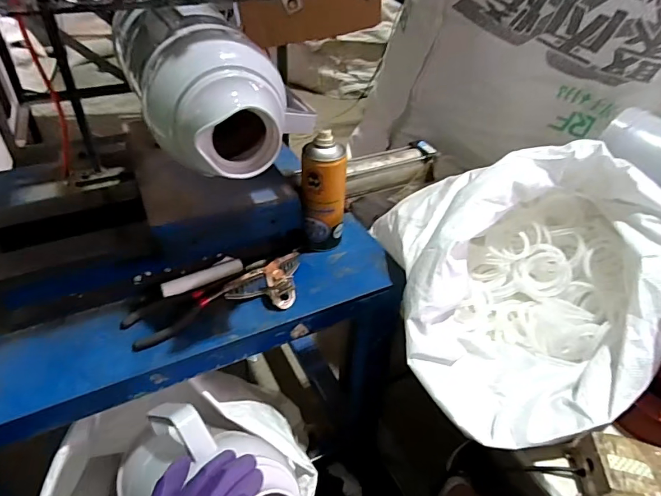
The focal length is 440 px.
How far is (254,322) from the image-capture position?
57.1cm

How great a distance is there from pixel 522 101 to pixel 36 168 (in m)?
0.944

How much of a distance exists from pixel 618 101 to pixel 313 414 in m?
1.008

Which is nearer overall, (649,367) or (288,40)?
(649,367)

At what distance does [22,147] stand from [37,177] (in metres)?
1.161

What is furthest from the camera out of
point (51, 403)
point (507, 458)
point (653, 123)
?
point (653, 123)

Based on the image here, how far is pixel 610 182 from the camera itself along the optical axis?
60.7 cm

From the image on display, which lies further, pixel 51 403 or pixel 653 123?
pixel 653 123

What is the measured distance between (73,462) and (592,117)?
1.004 meters

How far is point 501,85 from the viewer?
32.64 inches

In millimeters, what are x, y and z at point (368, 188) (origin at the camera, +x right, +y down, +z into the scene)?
(65, -103, 763)

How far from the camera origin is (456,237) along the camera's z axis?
0.544 meters

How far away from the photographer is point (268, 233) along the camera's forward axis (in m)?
0.618

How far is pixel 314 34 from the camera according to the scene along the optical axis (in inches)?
26.47

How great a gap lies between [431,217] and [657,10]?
469 mm

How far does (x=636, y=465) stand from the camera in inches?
18.32

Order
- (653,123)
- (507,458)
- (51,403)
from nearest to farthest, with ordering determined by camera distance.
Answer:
(51,403) → (507,458) → (653,123)

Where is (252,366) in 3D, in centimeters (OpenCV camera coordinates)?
(-23.0, 34.4, 127.1)

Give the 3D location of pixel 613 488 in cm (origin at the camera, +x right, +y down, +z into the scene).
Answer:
(28.5, 24.3, 44.9)

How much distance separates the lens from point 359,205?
3.915 feet

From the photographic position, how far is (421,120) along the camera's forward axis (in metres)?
0.969

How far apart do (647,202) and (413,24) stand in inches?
23.81

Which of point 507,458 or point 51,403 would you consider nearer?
point 51,403
